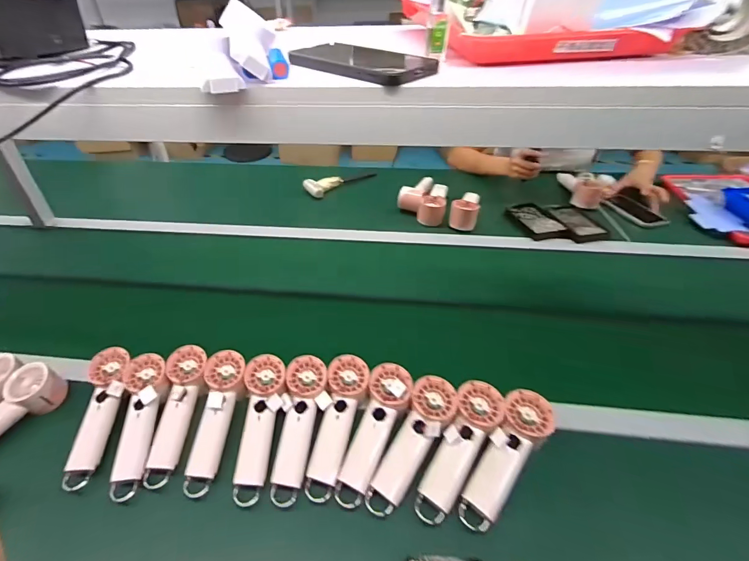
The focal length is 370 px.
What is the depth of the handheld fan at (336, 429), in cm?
53.8
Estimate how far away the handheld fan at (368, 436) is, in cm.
52.7
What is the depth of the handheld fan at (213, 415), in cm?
55.2
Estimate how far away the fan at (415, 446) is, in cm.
51.2
